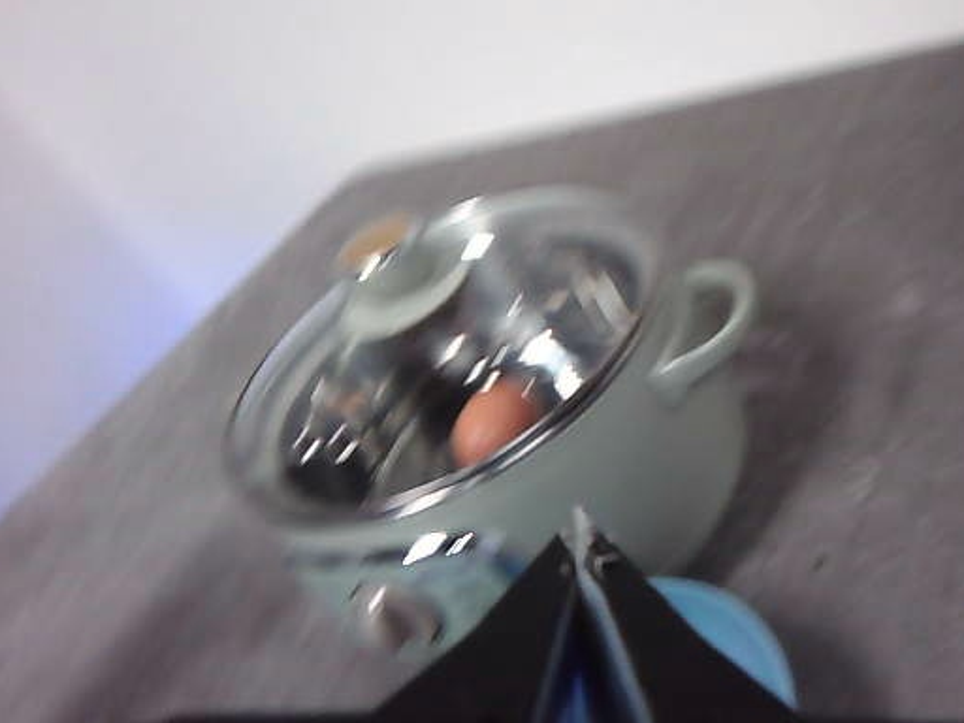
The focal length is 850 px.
[request] How big is the sideways gap from the hand to the brown egg, and which way? [inches] Tell me briefly.
[reply] For the brown egg: 1.6 inches to the left.
[request] How far does the hand need to go straight ahead to be even with the brown egg? [inches] Tell me briefly.
[reply] Roughly 11.4 inches.
[request] How far left or right should I steer the arm to line up with the lid? [inches] Tell me briefly.
[reply] 4.2 inches to the left to line up with the lid.
[request] Give the along-axis distance from the fingertip plane to the lid. [inches] Tell me briefly.
[reply] Close to 13.6 inches.
